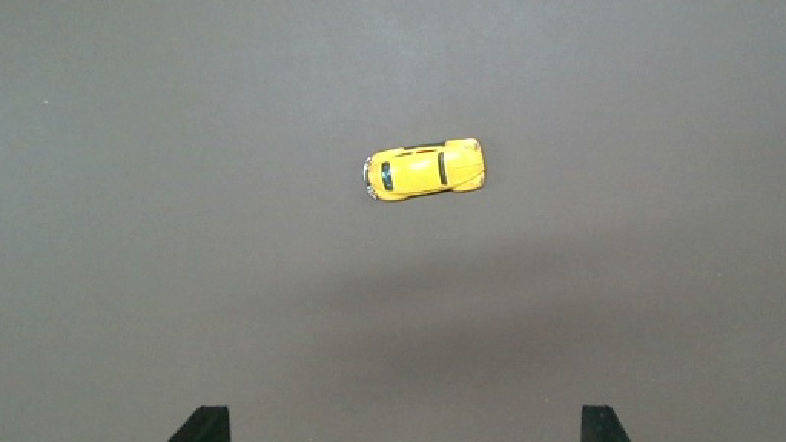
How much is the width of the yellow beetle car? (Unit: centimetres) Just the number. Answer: 4.5
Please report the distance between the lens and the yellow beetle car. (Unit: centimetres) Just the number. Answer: 53.5
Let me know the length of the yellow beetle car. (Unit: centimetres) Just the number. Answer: 10.9
